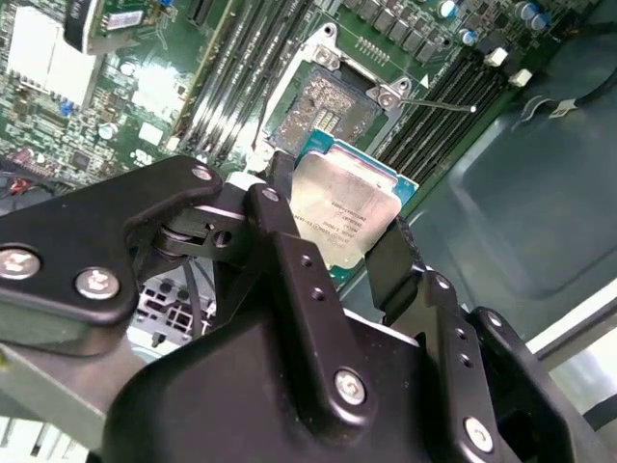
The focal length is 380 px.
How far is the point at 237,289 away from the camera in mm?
100

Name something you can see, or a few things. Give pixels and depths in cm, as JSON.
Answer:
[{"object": "cpu", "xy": [344, 216], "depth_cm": 14.8}]

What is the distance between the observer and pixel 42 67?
0.743 ft

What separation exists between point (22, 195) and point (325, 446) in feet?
1.01

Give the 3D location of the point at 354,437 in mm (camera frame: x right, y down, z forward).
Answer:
(8, 34, 61)

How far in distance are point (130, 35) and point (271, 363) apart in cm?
20.4

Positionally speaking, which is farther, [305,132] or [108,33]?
[305,132]

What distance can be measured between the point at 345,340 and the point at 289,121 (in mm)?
198

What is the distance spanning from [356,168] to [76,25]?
13.3cm

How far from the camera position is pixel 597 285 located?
5.27 inches

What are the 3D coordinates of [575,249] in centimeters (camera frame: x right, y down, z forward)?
(11.0, 0.9, 15.6)

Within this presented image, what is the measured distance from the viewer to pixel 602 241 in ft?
0.48

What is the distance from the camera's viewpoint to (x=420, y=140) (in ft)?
0.82

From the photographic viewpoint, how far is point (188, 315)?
333 millimetres

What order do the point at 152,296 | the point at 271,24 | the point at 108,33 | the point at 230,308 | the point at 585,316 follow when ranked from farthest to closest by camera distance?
the point at 152,296, the point at 271,24, the point at 108,33, the point at 585,316, the point at 230,308

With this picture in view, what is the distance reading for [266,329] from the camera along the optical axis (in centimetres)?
7.6

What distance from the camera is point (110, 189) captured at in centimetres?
8.5

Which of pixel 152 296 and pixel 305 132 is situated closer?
pixel 305 132
